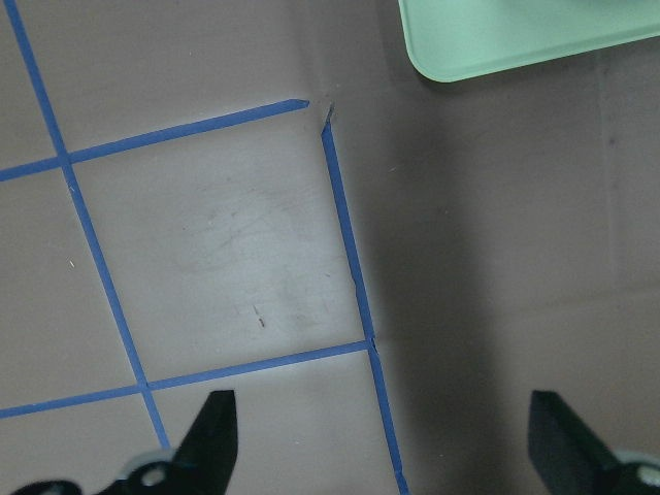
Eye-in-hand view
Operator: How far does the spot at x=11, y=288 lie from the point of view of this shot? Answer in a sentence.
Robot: The depth of the spot at x=11, y=288 is 473 millimeters.
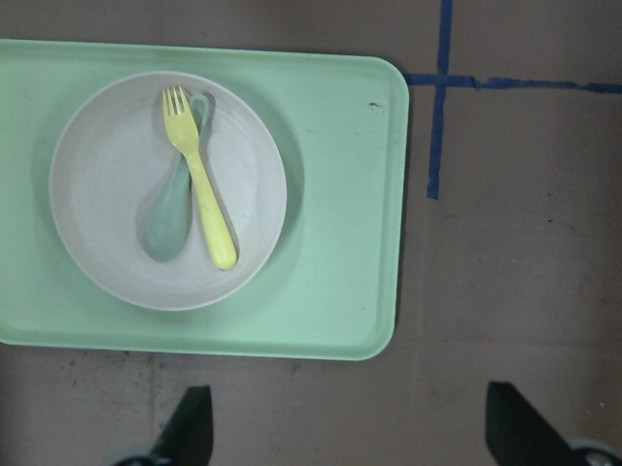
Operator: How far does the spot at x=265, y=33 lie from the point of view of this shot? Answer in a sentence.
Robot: The depth of the spot at x=265, y=33 is 395 millimeters.
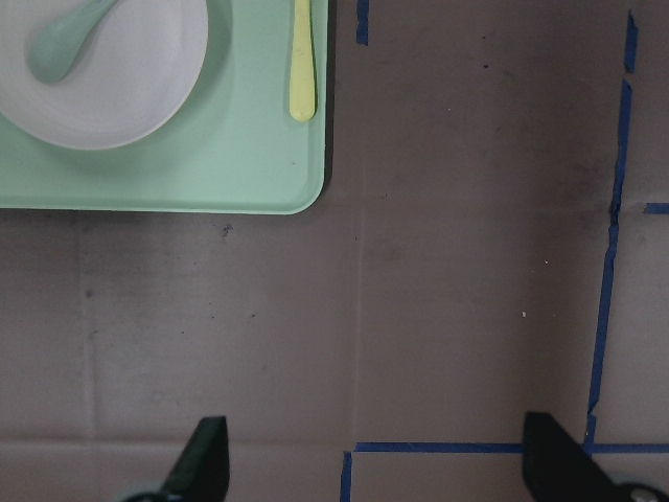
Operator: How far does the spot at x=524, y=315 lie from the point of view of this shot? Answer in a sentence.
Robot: The depth of the spot at x=524, y=315 is 457 millimeters.
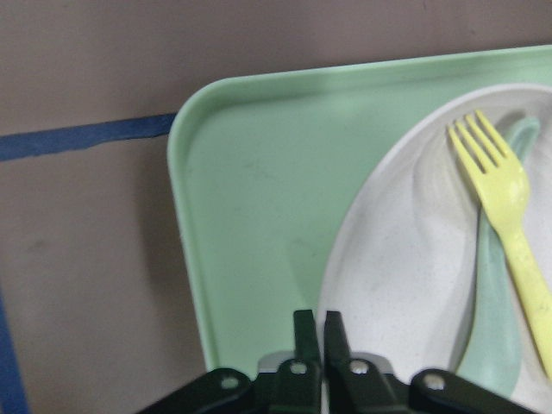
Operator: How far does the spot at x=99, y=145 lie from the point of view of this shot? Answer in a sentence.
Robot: The depth of the spot at x=99, y=145 is 181 millimeters.
